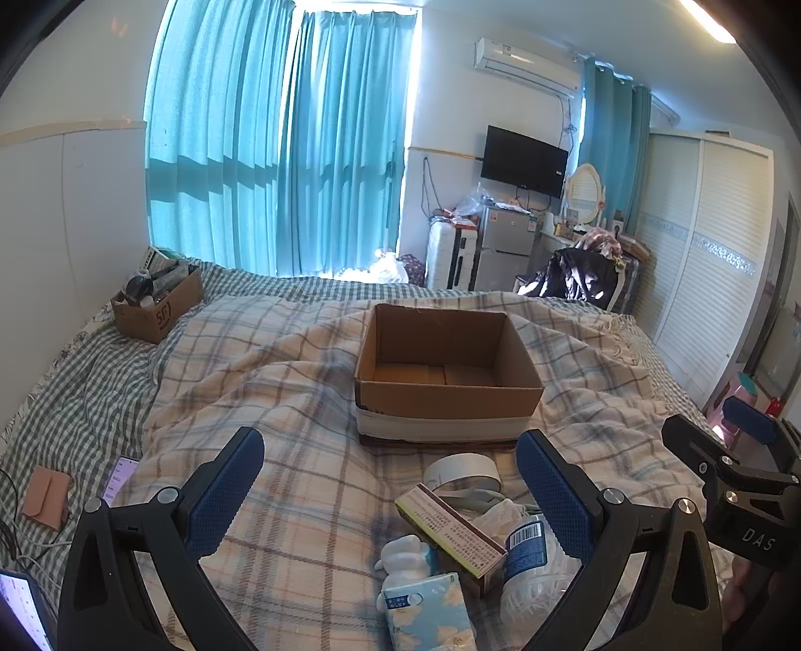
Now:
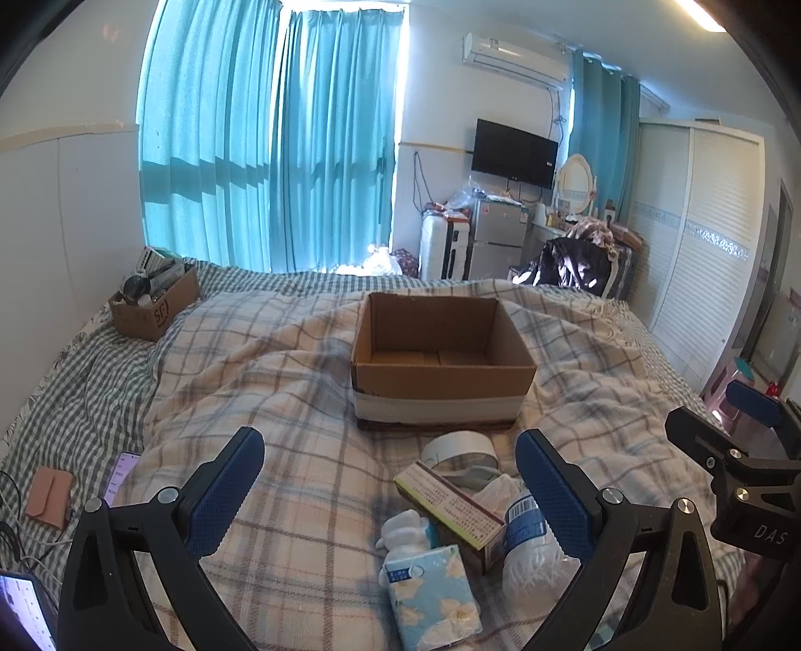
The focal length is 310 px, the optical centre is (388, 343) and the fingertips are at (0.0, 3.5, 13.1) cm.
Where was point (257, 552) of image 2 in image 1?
[255, 573]
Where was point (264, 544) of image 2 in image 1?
[262, 565]
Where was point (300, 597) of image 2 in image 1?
[297, 619]
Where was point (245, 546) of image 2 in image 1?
[243, 566]
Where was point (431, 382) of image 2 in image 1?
[437, 401]
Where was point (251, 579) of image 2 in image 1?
[249, 600]
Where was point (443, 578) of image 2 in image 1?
[442, 606]
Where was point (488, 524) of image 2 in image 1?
[489, 552]
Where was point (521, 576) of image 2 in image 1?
[519, 603]
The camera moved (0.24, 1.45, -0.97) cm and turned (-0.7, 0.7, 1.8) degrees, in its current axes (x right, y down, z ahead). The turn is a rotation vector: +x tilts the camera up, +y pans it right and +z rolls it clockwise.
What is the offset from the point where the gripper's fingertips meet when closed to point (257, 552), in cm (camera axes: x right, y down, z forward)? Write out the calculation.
Match in image 1: (255, 573)
Lens distortion: too large to triangulate
Estimated depth ≈ 16.7 cm
Right of the camera ≈ -9.3 cm
Down from the camera ≈ 14.8 cm
Offset = (right, down, depth) − fingertips = (-9.3, 14.8, 16.7) − (0.0, 3.5, 13.1) = (-9.3, 11.3, 3.6) cm
Between the fingers? no
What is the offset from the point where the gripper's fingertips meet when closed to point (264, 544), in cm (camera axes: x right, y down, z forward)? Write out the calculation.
Match in image 1: (262, 565)
Lens distortion: too large to triangulate
Estimated depth ≈ 17.5 cm
Right of the camera ≈ -9.0 cm
Down from the camera ≈ 14.5 cm
Offset = (right, down, depth) − fingertips = (-9.0, 14.5, 17.5) − (0.0, 3.5, 13.1) = (-9.0, 11.0, 4.4) cm
Between the fingers? no
